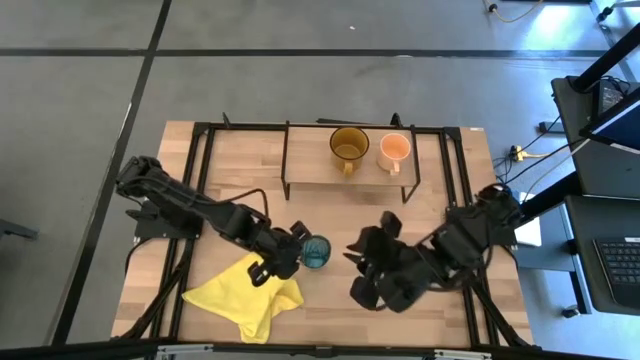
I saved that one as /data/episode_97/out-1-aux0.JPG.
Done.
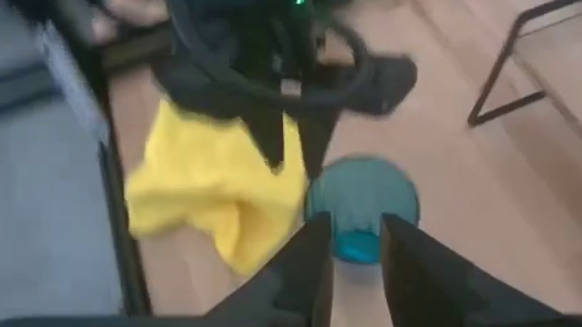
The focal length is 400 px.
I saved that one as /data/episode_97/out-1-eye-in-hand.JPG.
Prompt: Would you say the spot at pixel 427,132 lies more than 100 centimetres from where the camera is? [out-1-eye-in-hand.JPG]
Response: No.

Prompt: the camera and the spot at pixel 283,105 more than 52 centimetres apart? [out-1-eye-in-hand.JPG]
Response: No.

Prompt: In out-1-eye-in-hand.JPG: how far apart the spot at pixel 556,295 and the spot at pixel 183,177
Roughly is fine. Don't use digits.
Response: Forty-two centimetres.

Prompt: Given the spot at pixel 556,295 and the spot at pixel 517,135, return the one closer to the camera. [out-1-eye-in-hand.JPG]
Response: The spot at pixel 556,295.

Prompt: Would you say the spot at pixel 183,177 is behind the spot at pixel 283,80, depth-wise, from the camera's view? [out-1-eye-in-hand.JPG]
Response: Yes.

